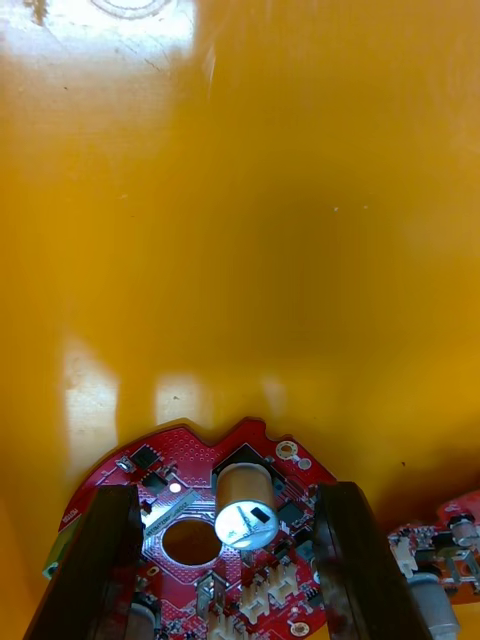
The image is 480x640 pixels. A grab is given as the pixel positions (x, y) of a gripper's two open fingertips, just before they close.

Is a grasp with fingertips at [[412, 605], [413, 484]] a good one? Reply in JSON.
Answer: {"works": false, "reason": "misses"}

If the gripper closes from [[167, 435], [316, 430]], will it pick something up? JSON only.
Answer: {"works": false, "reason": "misses"}

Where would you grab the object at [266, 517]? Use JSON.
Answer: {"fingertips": [[173, 492], [313, 488]]}

